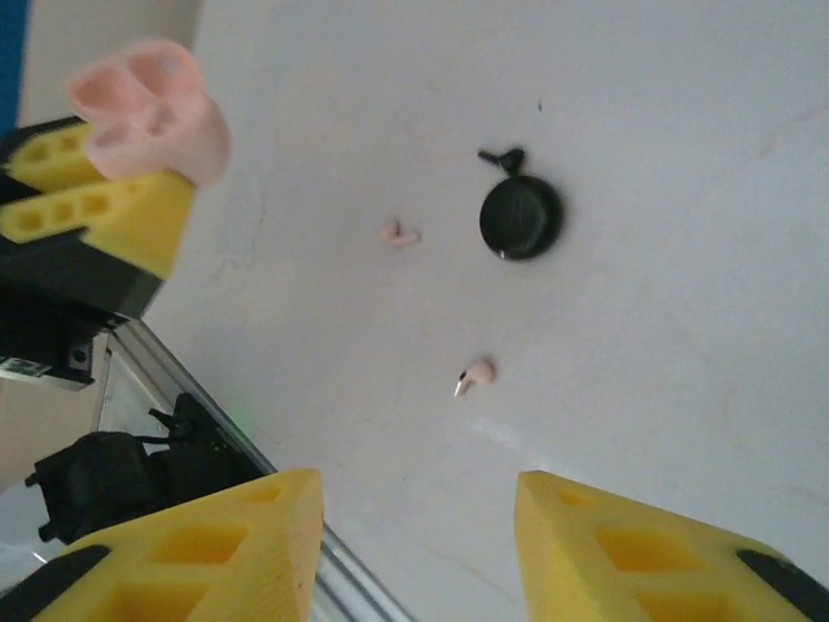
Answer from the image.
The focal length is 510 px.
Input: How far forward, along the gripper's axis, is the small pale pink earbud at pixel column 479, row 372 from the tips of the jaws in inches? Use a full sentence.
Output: The gripper's remaining advance to be level with the small pale pink earbud at pixel column 479, row 372 is 7.7 in.
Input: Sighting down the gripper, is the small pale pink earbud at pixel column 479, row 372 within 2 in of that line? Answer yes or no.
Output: No.
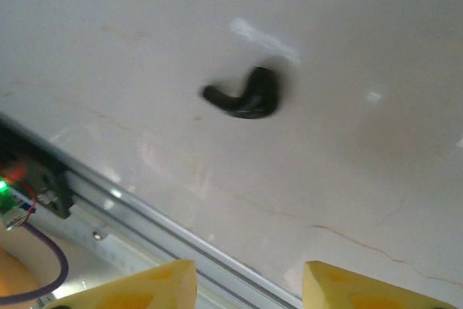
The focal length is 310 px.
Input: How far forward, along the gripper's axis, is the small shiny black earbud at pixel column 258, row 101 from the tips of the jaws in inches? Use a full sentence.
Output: The gripper's remaining advance to be level with the small shiny black earbud at pixel column 258, row 101 is 1.2 in.
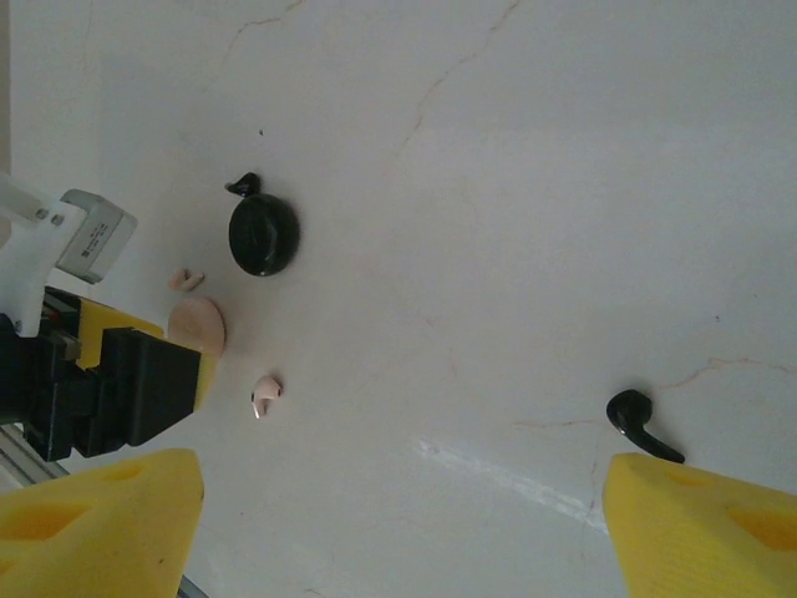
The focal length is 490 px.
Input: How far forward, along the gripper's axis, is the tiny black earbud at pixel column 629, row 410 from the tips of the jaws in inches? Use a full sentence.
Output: The gripper's remaining advance to be level with the tiny black earbud at pixel column 629, row 410 is 3.1 in.
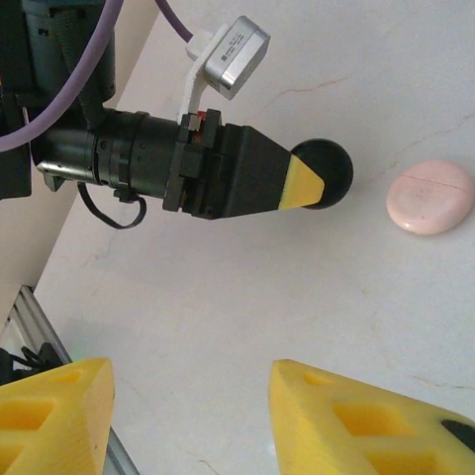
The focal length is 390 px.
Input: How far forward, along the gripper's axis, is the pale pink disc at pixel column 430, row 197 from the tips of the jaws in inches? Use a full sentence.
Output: The gripper's remaining advance to be level with the pale pink disc at pixel column 430, row 197 is 6.3 in.
